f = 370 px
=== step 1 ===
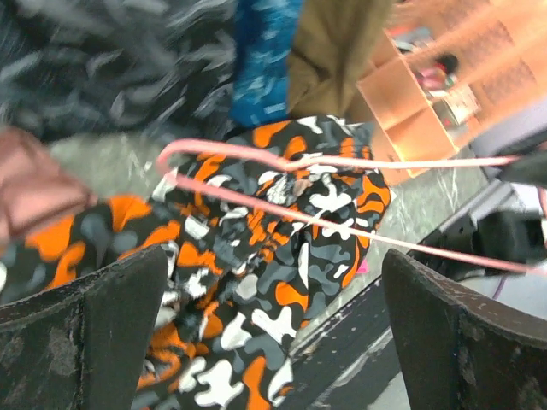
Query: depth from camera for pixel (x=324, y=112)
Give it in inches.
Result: 17.9 in
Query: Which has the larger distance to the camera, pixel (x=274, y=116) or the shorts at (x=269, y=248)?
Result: Pixel (x=274, y=116)
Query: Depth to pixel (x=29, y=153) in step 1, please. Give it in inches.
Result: 13.4 in
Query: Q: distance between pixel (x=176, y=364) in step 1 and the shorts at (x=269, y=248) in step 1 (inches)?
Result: 4.8 in
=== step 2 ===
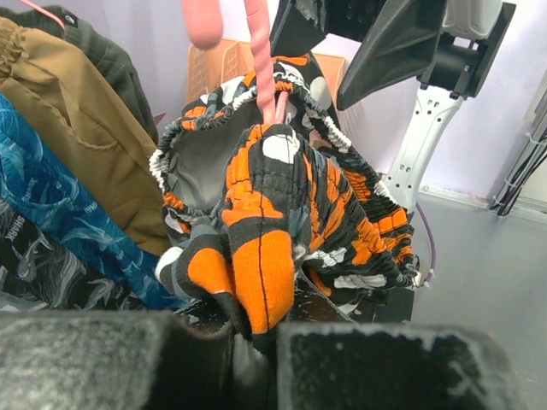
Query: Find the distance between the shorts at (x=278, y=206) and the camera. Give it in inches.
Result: 3.6 in
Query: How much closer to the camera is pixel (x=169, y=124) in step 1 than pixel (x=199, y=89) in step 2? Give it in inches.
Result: 18.3 in
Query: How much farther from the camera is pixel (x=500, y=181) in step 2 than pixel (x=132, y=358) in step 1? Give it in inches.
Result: 27.4 in
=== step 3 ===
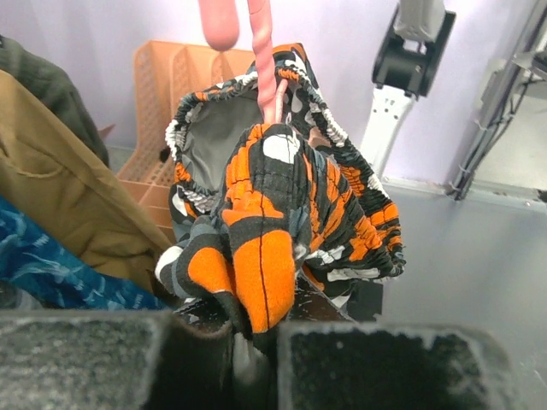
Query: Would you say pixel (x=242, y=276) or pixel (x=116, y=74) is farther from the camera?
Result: Pixel (x=116, y=74)
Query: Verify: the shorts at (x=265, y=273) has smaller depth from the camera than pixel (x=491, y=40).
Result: Yes
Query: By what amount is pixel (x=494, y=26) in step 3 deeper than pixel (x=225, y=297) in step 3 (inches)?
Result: 23.3 in
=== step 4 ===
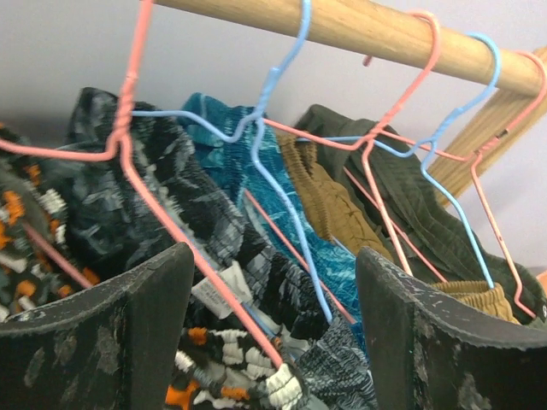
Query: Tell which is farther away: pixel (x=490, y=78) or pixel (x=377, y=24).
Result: Pixel (x=490, y=78)
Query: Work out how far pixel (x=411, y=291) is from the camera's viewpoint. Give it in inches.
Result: 3.7 in
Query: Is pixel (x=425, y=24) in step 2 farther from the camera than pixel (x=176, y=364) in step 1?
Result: No
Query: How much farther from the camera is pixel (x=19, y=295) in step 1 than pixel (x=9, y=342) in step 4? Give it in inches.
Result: 6.7 in
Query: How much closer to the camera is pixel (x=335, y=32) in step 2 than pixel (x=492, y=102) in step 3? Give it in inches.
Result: 16.9 in
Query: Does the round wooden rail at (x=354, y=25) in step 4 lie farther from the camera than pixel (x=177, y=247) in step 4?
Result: Yes
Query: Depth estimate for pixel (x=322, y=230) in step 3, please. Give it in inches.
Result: 4.6 in
